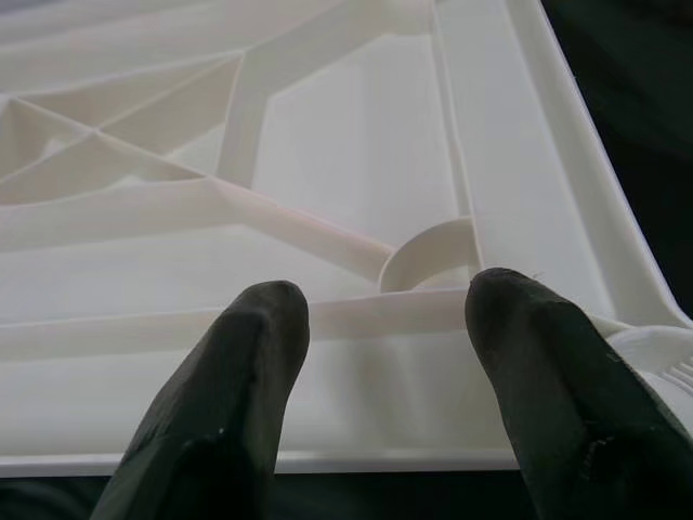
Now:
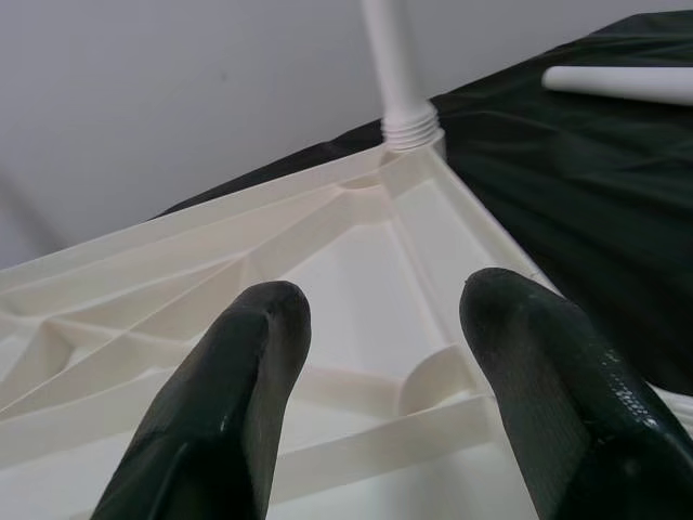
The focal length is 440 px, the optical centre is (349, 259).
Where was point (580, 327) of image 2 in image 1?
on the gripper
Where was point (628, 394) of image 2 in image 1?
on the gripper
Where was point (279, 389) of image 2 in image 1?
on the gripper
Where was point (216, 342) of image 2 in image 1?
on the gripper
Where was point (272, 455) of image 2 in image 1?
on the gripper
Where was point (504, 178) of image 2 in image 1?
out of view
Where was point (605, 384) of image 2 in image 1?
on the gripper
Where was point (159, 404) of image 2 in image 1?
on the gripper
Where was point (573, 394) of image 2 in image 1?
on the gripper
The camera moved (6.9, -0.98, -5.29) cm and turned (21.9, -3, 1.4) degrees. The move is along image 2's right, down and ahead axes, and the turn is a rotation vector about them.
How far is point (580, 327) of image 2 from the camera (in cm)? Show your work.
Match in image 1: it moves with the camera, so can't triangulate
Depth ~ 6.9 cm
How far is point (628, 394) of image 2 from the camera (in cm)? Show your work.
Match in image 1: it moves with the camera, so can't triangulate
Depth ~ 5.8 cm
